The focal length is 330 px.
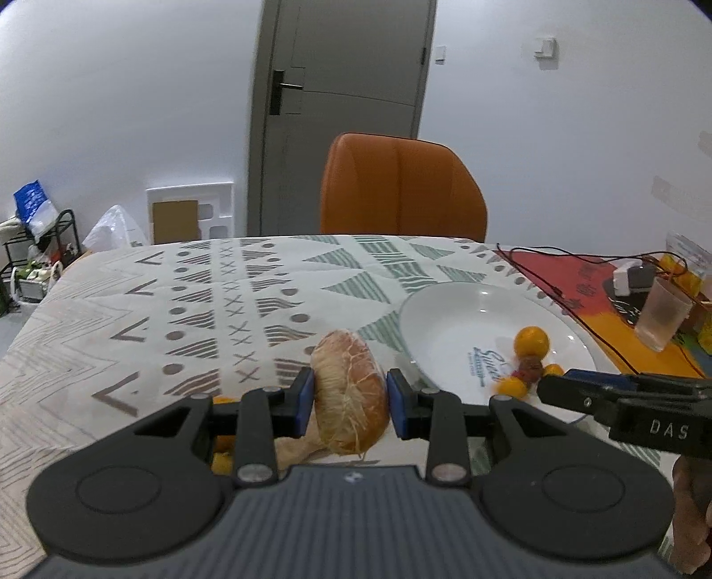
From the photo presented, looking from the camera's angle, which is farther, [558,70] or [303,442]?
[558,70]

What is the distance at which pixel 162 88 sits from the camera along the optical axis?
113.4cm

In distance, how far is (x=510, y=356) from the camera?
310 millimetres

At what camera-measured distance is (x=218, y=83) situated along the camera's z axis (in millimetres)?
1224

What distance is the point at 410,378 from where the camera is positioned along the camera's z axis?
0.270 meters

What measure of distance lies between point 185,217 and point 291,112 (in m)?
0.733

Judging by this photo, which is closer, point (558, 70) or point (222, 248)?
point (222, 248)

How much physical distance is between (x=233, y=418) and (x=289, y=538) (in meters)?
0.053

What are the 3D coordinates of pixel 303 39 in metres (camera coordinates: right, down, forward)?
(-0.236, -1.235, 1.217)

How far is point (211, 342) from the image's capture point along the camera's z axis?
0.908 feet

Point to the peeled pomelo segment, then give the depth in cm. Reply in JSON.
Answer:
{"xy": [349, 392], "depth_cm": 12.7}

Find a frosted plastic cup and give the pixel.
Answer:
(663,316)

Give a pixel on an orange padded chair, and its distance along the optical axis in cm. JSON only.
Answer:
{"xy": [402, 187], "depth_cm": 79.9}

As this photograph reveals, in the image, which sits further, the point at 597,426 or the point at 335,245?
the point at 335,245

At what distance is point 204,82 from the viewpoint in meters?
1.195

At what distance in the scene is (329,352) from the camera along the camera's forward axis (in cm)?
14.0

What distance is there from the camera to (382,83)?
1.446 metres

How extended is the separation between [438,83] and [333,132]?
2.004 ft

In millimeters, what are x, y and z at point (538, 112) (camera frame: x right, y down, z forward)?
(643, -639, 882)

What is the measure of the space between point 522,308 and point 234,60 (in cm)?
158.8
